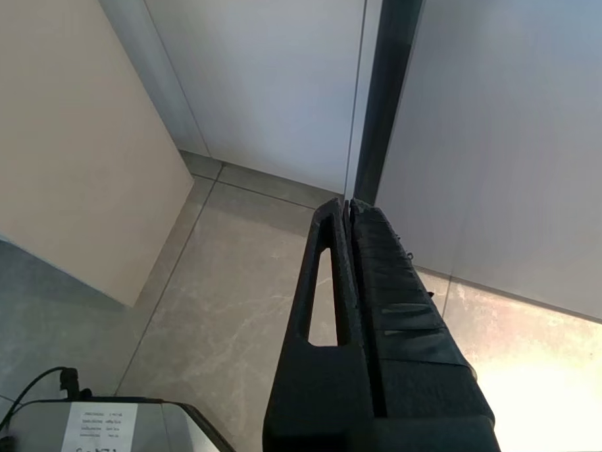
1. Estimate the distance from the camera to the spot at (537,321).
0.87 meters
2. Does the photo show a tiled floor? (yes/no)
Yes
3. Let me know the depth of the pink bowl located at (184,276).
I'd need a view that shows the pink bowl, and this one doesn't.
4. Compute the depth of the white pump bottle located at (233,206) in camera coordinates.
This photo doesn't show any white pump bottle.
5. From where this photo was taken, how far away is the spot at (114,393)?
0.87 meters
